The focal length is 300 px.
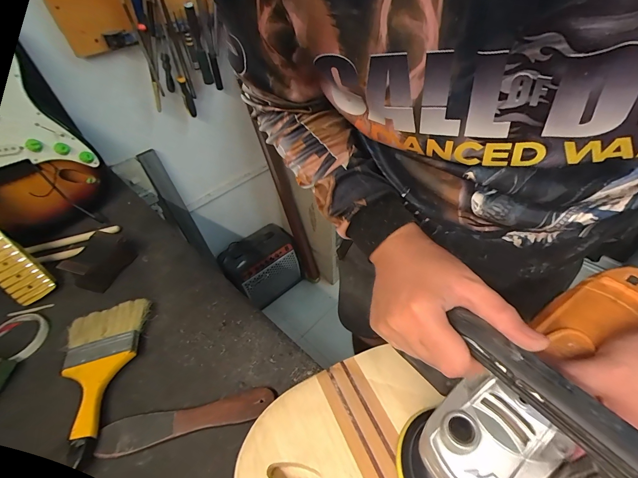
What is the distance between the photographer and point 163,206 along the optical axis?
3.169 ft

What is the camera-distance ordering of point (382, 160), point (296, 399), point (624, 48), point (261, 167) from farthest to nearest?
1. point (261, 167)
2. point (296, 399)
3. point (382, 160)
4. point (624, 48)

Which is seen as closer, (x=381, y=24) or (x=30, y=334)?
(x=381, y=24)

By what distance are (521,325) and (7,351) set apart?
2.430 ft

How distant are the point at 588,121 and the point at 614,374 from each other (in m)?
0.193

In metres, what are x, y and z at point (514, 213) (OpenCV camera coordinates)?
(0.172, -0.022, 0.266)

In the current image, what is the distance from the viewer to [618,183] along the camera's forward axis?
0.227 meters

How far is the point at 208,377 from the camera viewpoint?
0.434 meters

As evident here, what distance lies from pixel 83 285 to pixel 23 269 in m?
0.088

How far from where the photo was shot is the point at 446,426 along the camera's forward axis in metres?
0.260

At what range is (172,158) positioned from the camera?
92.3cm

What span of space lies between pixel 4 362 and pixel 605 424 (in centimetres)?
67.4

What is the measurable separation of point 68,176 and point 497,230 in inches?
30.78

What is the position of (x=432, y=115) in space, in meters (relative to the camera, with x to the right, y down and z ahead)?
(0.079, -0.087, 0.211)

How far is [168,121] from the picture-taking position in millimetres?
873

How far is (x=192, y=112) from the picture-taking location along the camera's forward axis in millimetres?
911

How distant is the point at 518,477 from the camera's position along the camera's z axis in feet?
0.765

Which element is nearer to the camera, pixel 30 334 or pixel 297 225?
pixel 30 334

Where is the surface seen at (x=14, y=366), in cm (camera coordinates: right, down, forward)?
(-44.5, 18.7, 44.4)

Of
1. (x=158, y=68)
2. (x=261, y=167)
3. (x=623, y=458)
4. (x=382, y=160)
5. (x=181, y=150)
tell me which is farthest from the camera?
(x=261, y=167)

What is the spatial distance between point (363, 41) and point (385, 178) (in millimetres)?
155

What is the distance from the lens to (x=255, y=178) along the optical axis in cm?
125.4

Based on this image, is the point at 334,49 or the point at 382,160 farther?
the point at 382,160
